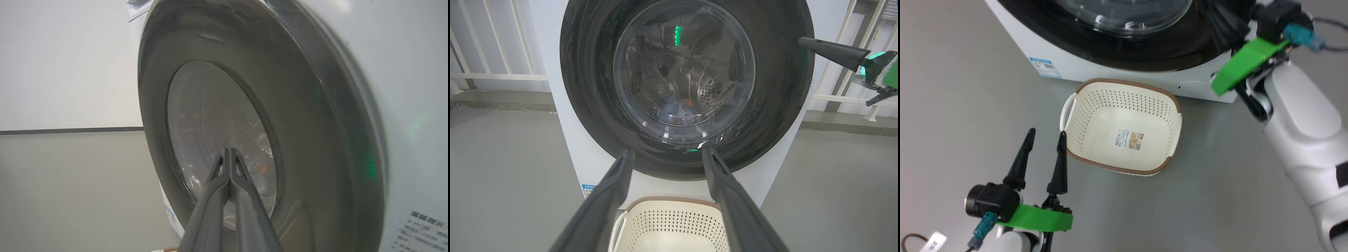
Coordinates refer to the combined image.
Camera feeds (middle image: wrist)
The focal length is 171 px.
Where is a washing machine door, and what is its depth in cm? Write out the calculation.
Location: (590, 87)
Opposite edges: (566, 90), (807, 90)
Size in pixels = 807 - 566 = 241 px
Physical size ~ 45.2 cm
Distance from the camera = focal length * physical size / size in pixels = 171 * 45.2 / 241 = 32.1 cm
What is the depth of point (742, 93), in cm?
35.7
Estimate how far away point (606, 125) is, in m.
0.379
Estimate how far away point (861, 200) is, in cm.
63.2
